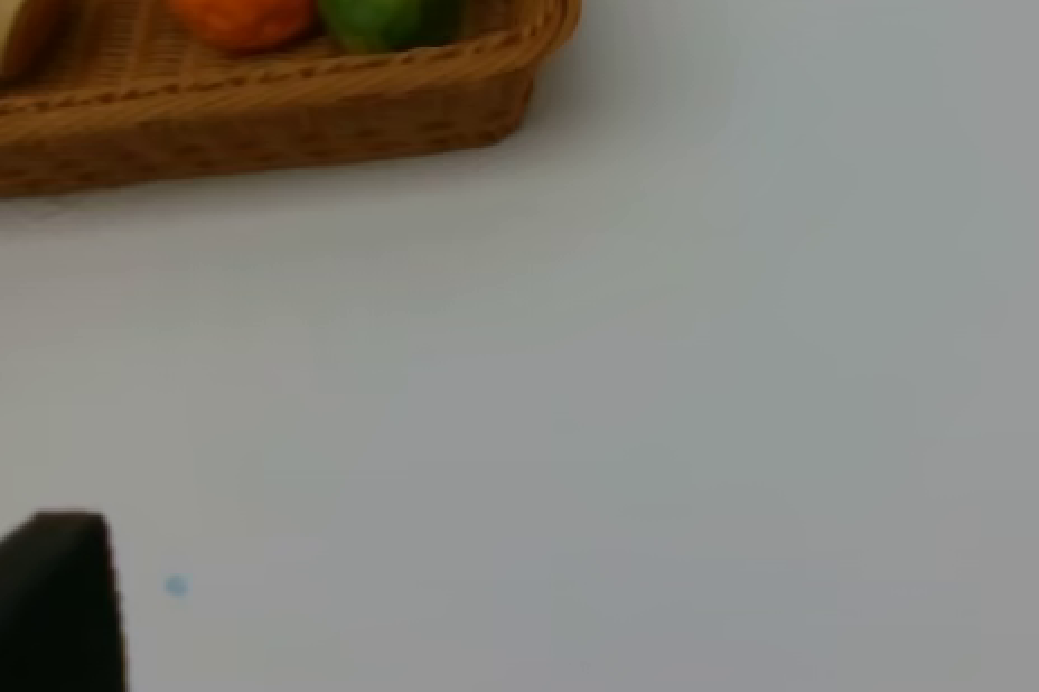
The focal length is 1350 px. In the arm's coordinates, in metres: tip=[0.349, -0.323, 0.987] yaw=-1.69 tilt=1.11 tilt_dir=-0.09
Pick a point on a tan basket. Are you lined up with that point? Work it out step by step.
Tan basket: at (218, 137)
Where the gripper would land if lowered vertically: below the picture
Offset right in the picture ≈ -0.153 m
Offset up in the picture ≈ 0.323 m
Picture right, in the arm's axes = (cos(yaw), sin(yaw)) = (cos(-1.69), sin(-1.69)) = (-0.119, -0.993)
Picture up, in the arm's axes = (-sin(yaw), cos(yaw)) = (0.993, -0.119)
Move = offset right × picture right + offset up × picture up = -0.153 × (-0.119, -0.993) + 0.323 × (0.993, -0.119) = (0.339, 0.113) m
Target = tip + move = (0.349, -0.323) + (0.339, 0.113) = (0.688, -0.210) m
Length of the move = √(0.339² + 0.113²) = 0.357 m
Lined up (within 0.02 m)? 0.357 ≥ 0.02, so no
